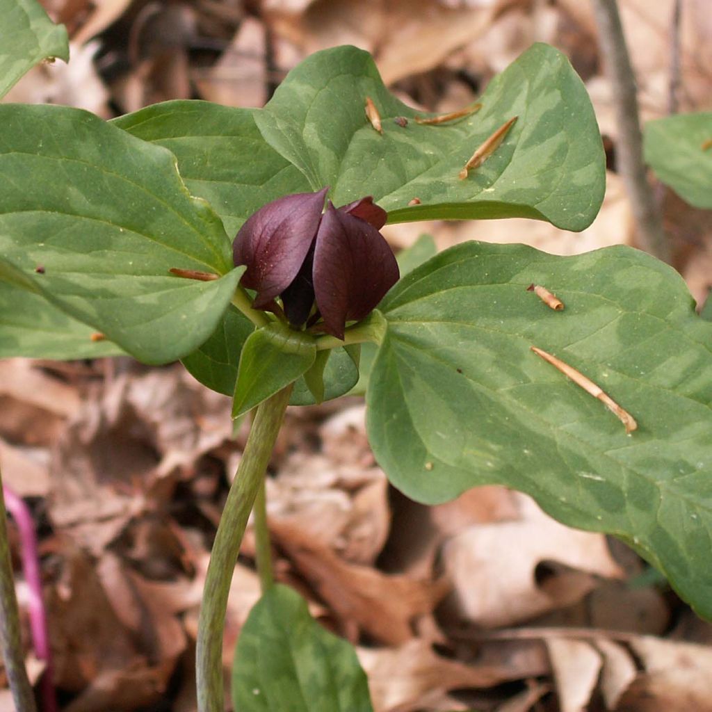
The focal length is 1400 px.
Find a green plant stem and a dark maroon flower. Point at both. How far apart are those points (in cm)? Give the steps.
Green plant stem: pixel (263, 541), depth ≈ 32.6 cm
Dark maroon flower: pixel (317, 259), depth ≈ 22.3 cm
Difference in the image plane ≈ 6.1 cm
Depth difference = 32.6 - 22.3 = 10.3 cm
Total distance = √(difference in the image plane² + depth difference²) = √(6.1² + 10.3²) = 12.0 cm
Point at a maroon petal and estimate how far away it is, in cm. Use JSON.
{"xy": [350, 270], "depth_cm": 22.5}
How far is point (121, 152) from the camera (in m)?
0.233
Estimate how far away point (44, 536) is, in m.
0.464
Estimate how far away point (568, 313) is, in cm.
23.7
